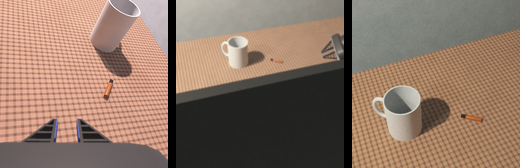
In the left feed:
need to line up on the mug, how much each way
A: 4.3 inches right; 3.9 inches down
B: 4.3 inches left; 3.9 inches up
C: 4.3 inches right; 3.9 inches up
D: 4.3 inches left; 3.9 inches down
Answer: C
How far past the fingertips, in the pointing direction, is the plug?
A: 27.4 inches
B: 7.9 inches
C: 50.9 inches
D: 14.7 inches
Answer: B
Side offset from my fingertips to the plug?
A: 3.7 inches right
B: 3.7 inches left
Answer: A
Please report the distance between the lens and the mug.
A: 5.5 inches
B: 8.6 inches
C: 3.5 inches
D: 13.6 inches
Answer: D
